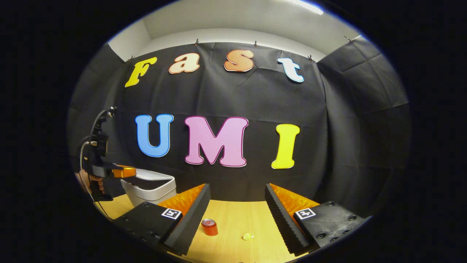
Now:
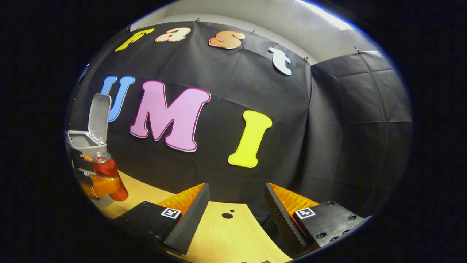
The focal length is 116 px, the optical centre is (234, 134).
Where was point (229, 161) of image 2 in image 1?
[272, 167]
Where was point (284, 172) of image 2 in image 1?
[317, 166]
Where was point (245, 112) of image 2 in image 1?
[277, 127]
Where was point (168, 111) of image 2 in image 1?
[216, 140]
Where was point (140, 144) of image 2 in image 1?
[197, 169]
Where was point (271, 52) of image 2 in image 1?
[281, 63]
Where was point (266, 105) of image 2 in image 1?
[292, 115]
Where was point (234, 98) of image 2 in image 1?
[266, 117]
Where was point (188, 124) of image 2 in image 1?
[236, 147]
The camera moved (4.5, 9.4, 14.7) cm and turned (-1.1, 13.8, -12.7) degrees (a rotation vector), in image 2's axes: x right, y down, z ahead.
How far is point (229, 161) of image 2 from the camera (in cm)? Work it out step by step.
In image 1: (272, 167)
Lens distortion: too large to triangulate
Depth ≈ 54.5 cm
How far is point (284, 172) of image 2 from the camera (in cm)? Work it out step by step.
In image 1: (317, 166)
Lens distortion: too large to triangulate
Depth ≈ 65.8 cm
